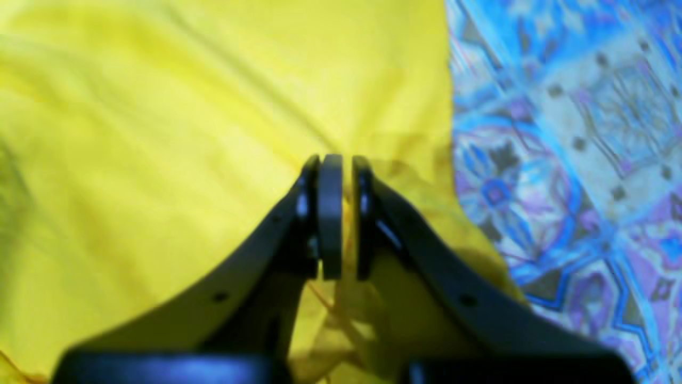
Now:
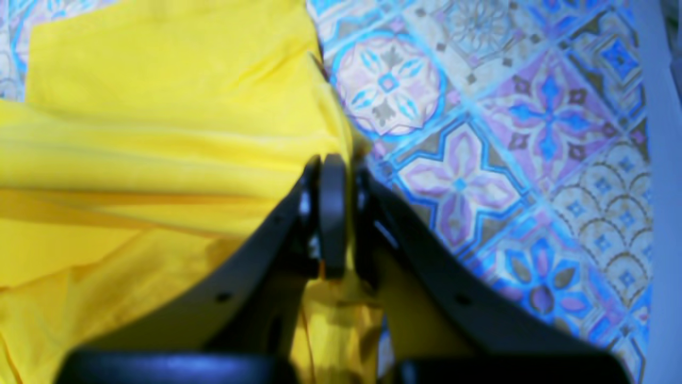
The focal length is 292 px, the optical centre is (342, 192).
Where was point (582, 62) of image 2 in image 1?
out of view
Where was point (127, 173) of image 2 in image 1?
hidden
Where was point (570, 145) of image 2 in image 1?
out of view
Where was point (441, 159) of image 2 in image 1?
[558, 308]
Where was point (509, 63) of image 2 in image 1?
[676, 174]
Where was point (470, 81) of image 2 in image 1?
[614, 198]
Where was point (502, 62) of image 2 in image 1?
[665, 172]
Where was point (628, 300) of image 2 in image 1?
out of view
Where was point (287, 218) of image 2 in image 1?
on the gripper
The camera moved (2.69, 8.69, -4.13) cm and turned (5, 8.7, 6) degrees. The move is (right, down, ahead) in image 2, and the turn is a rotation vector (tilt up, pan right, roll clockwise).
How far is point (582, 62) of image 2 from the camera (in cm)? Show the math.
In image 1: out of view, so can't triangulate
Depth by eye ≈ 23.0 cm
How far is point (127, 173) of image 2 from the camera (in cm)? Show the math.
In image 1: hidden, so can't triangulate
Depth by eye ≈ 15.8 cm
